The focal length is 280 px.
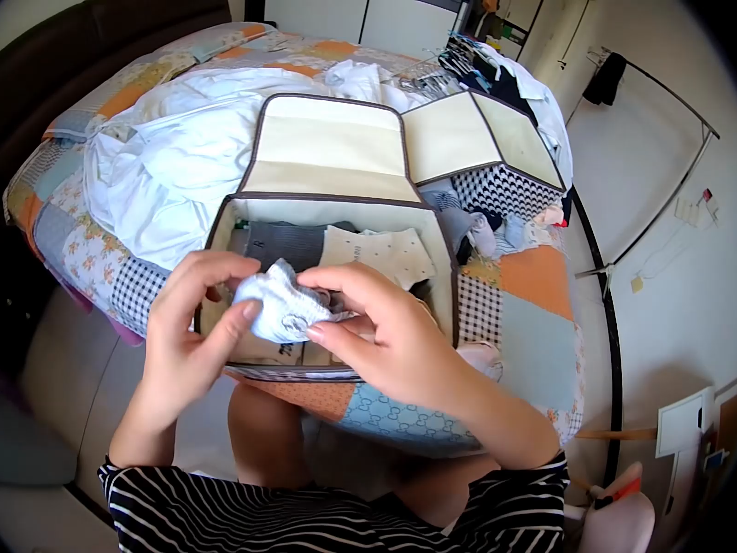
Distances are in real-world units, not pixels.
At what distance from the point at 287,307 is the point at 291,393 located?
23.6 centimetres

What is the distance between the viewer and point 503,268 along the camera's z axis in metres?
0.54

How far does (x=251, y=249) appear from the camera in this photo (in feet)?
0.96

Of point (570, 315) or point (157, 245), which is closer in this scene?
point (157, 245)

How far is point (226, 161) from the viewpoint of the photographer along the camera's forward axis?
1.143ft

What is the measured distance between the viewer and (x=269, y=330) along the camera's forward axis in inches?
7.32

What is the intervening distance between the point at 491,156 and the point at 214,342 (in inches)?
19.47

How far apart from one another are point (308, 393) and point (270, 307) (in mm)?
232

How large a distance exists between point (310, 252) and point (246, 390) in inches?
9.75

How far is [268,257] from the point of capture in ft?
0.99

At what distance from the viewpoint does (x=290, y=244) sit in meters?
0.33

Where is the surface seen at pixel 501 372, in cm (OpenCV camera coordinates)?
(19.5, 13.8, 36.1)

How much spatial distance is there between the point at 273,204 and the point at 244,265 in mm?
171

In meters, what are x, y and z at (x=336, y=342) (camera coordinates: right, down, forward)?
(-0.021, 0.044, 0.184)

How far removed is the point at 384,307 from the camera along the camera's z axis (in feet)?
0.58

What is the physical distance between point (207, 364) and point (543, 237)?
2.415 ft

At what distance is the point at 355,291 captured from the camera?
0.18m

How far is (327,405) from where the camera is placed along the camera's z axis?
366mm

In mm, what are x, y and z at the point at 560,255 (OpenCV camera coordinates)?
(512, -50, 619)
